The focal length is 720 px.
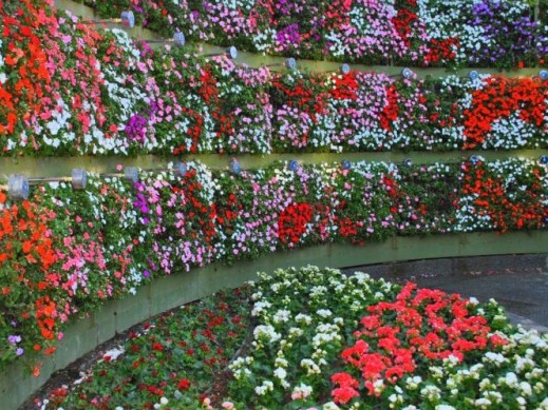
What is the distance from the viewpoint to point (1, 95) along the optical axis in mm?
3817

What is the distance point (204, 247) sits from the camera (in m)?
7.19

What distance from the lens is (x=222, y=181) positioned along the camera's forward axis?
7723 mm

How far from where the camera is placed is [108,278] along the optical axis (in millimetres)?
5301

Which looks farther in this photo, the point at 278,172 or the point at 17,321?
the point at 278,172

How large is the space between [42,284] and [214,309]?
9.49 ft

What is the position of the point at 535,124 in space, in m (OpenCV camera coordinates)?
(3.90, -1.20, 11.09)

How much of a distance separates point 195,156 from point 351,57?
11.9 feet

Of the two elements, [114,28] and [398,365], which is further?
[114,28]

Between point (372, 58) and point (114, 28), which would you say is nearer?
point (114, 28)

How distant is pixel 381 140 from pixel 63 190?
6.34m

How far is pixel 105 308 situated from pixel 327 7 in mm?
5762

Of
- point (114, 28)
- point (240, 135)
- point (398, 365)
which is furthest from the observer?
point (240, 135)

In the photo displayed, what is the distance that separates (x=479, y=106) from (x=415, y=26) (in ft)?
4.98

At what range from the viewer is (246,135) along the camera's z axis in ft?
27.3

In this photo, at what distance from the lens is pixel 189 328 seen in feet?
19.9

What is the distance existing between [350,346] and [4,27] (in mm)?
3175

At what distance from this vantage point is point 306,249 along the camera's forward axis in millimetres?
9388

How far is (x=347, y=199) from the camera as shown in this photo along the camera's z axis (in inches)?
381

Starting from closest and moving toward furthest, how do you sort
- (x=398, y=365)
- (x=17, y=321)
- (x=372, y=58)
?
(x=17, y=321)
(x=398, y=365)
(x=372, y=58)

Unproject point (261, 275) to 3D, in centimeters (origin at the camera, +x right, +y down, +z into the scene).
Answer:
(-14, 76, 780)

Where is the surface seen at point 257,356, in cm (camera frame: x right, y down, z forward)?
(-12, 107, 511)

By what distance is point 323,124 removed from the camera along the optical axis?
9.68m
